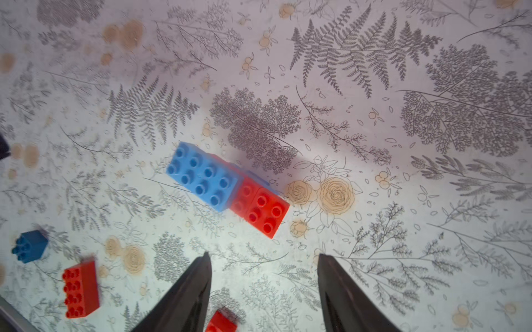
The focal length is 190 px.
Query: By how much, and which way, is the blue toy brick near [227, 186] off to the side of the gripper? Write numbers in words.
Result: Left three centimetres
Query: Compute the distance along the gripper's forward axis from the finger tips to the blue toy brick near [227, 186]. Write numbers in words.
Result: Seven centimetres
